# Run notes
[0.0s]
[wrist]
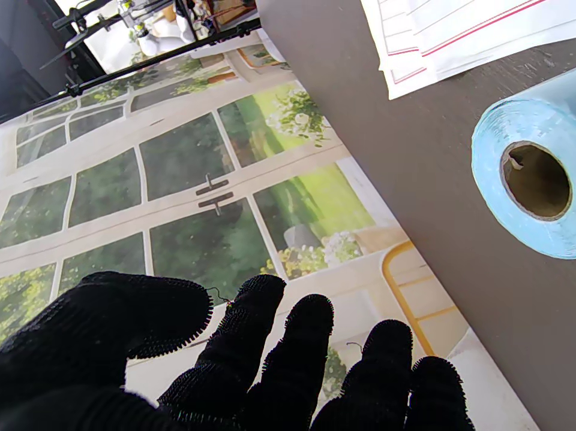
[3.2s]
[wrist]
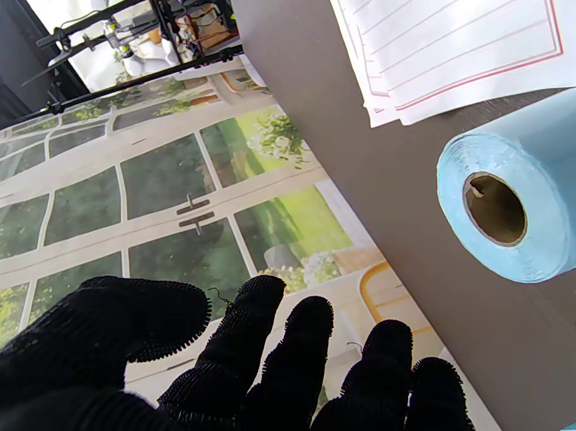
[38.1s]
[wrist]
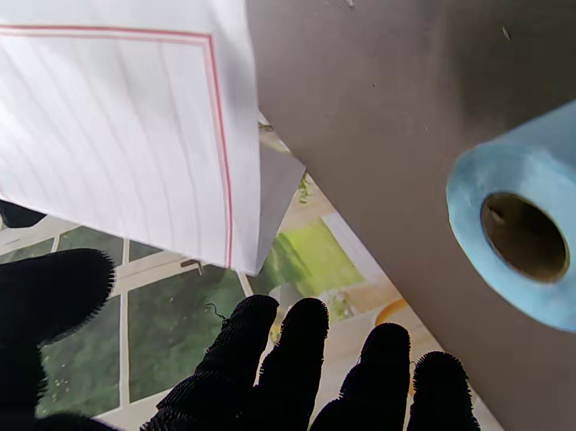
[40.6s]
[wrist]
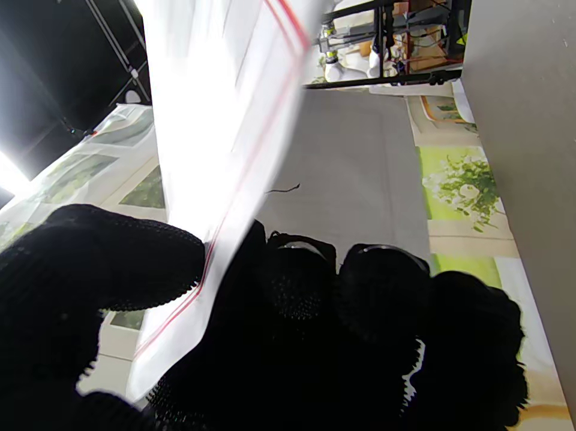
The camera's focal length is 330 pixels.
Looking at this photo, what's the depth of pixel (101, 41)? About 291.8 cm
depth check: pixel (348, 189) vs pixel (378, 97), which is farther Pixel (378, 97)
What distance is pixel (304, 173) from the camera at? About 74.7 cm
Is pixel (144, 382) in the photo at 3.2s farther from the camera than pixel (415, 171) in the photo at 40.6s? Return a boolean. False
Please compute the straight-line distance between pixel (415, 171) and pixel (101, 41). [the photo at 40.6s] About 332.9 cm
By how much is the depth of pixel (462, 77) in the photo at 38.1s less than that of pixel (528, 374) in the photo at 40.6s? 18.3 cm
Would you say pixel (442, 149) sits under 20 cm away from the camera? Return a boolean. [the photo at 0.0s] False
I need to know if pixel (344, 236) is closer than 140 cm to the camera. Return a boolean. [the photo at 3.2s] True
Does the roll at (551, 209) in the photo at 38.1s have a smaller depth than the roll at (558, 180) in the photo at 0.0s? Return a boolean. True
